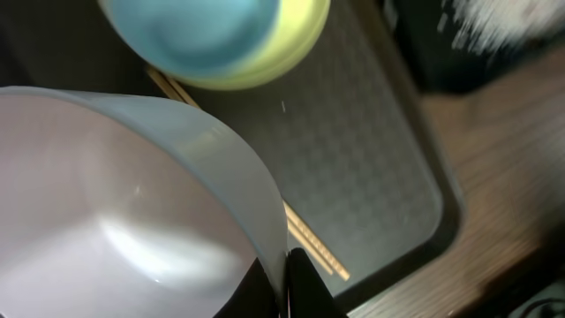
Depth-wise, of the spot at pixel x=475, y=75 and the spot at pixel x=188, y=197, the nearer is the spot at pixel x=188, y=197.
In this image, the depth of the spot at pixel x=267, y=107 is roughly 25.8 cm.
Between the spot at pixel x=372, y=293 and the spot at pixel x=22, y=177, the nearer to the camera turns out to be the spot at pixel x=22, y=177.
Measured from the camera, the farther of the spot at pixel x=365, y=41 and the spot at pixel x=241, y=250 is the spot at pixel x=365, y=41.
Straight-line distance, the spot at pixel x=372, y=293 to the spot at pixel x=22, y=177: 27.0 cm.
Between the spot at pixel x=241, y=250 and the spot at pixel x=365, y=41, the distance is 23.4 cm.
